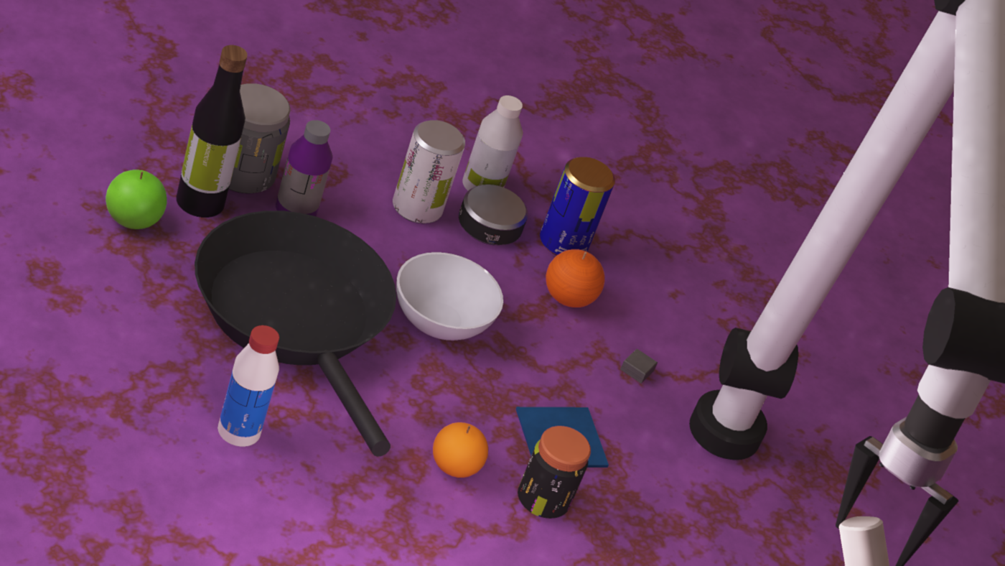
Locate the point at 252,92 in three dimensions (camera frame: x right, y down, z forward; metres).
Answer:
(-0.307, -0.234, 2.608)

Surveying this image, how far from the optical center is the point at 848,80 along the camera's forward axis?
3.204 metres

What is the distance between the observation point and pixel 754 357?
7.997 ft

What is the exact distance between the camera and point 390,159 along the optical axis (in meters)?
2.772

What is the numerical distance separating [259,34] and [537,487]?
2.848ft

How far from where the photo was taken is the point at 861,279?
112.35 inches

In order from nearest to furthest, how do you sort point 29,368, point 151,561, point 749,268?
point 151,561 → point 29,368 → point 749,268

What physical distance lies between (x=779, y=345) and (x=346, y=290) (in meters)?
0.528

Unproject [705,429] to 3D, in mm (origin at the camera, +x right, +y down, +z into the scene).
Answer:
(240, 173, 2513)

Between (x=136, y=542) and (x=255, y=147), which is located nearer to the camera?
(x=136, y=542)

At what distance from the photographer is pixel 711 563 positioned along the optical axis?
2396 millimetres

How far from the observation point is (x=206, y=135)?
2.509 meters

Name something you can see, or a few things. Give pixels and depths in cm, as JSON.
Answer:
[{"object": "jar", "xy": [554, 472], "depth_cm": 232.5}]

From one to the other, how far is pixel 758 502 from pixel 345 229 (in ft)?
1.943

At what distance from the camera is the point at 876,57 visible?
327.3 centimetres

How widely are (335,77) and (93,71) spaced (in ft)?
1.075

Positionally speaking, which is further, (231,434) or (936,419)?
(231,434)

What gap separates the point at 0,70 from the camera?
269.1 cm
